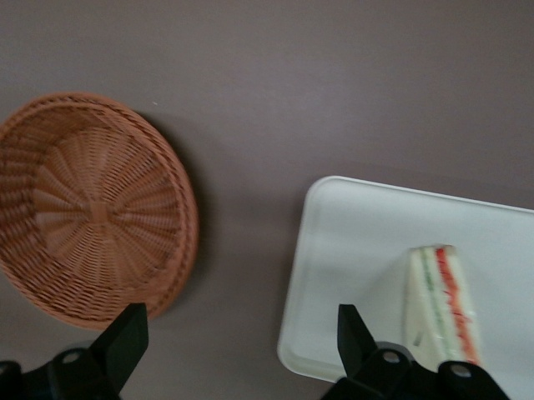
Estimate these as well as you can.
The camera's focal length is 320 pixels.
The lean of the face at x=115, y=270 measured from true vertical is 90 deg.
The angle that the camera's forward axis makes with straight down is 13 deg.
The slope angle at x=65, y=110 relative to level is 67 deg.
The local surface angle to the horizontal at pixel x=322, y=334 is 1 deg.
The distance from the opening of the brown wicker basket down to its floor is 5 cm.
